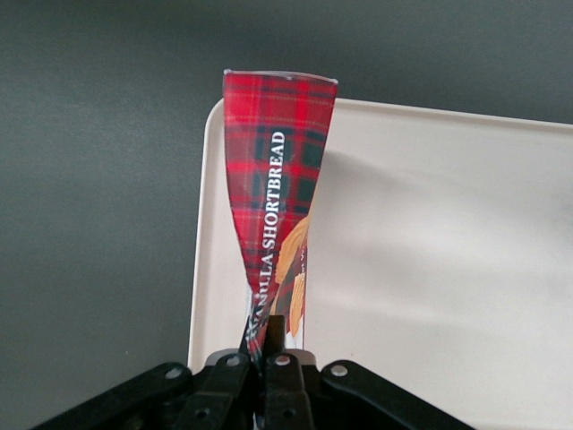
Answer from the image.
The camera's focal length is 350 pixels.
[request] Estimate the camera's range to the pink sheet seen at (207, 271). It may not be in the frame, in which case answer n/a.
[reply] n/a
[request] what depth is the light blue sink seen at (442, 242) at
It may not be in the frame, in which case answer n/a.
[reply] n/a
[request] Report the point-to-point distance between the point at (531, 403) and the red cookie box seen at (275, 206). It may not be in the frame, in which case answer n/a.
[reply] 0.318 m
